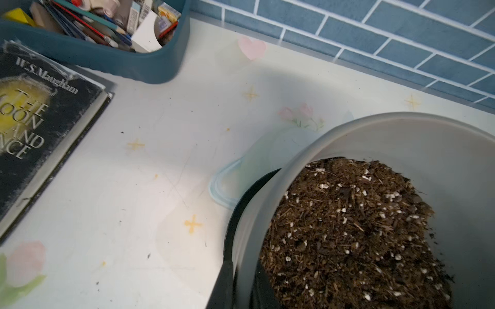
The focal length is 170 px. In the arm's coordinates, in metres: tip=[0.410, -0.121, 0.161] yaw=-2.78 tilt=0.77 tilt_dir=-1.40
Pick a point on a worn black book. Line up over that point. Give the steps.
Worn black book: pixel (52, 101)
Where the gripper would land: (242, 263)
Error right in the picture ≈ -0.231 m
Error up in the picture ≈ 0.164 m
Picture right, in the arm's axes = (cos(yaw), sin(yaw)) = (cos(-2.78), sin(-2.78)) = (-0.935, -0.354)
Picture up, in the arm's axes = (-sin(yaw), cos(yaw)) = (0.354, -0.935)
Move = error right · picture right + error up · picture up = -0.231 · (-0.935, -0.354) + 0.164 · (0.354, -0.935) = (0.274, -0.072) m
New position = tip + move = (0.410, -0.121) + (0.274, -0.072) = (0.684, -0.193) m
Distance to move = √(0.274² + (-0.072)²) = 0.283 m
Lined up already (within 0.02 m)? 0.283 ≥ 0.02, so no
